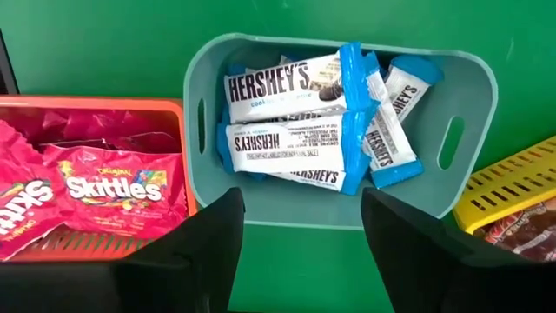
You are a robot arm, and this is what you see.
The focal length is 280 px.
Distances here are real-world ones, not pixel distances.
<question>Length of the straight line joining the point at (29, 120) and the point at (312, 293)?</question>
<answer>approximately 0.261 meters</answer>
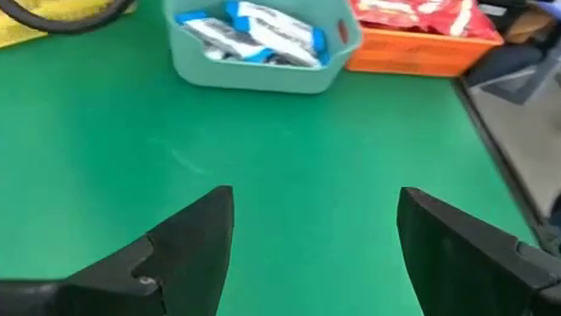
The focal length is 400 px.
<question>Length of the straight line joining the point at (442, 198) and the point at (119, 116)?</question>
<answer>approximately 0.253 meters</answer>
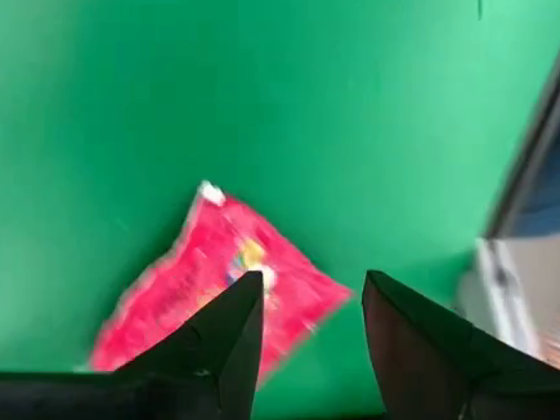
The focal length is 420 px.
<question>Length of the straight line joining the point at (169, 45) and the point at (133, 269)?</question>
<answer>approximately 0.078 meters</answer>
